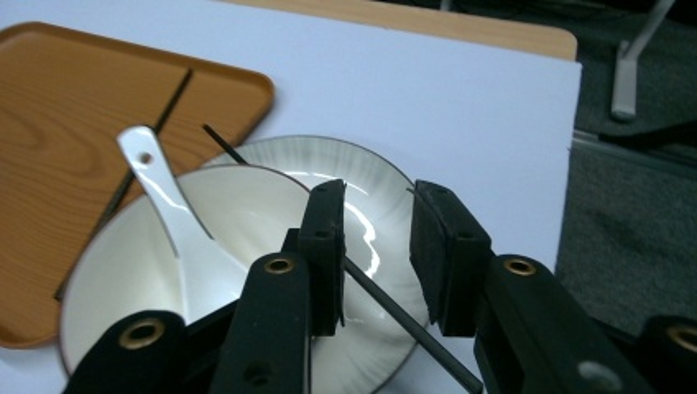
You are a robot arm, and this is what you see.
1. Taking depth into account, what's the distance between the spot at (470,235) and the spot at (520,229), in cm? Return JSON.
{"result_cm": 17.9}
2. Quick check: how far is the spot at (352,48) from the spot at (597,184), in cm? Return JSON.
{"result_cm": 91.0}
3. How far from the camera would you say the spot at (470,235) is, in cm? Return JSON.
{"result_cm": 7.6}
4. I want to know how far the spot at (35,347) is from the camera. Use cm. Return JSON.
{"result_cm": 19.7}
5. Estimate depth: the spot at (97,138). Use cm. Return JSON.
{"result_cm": 30.7}
